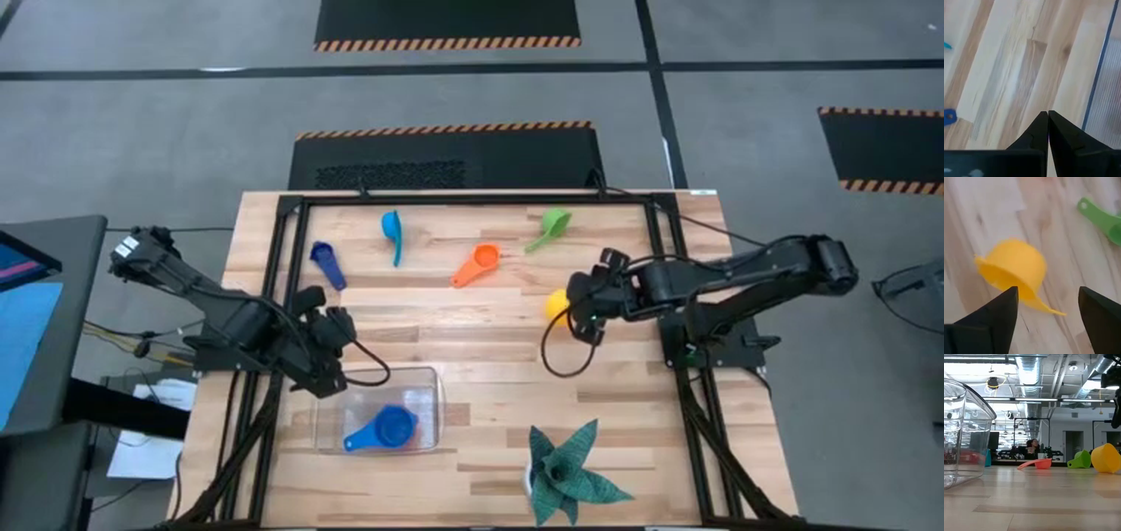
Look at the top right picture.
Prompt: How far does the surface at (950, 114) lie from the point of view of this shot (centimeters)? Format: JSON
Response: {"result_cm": 31.2}

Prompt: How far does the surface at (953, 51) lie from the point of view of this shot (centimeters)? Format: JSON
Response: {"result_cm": 32.9}

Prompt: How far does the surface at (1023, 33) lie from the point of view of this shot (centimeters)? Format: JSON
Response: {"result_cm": 30.7}

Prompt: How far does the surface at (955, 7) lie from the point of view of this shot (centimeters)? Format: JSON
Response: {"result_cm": 33.7}

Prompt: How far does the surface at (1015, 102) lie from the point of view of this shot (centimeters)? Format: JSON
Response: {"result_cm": 29.7}

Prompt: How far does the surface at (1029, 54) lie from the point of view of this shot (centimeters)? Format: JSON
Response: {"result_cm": 30.1}

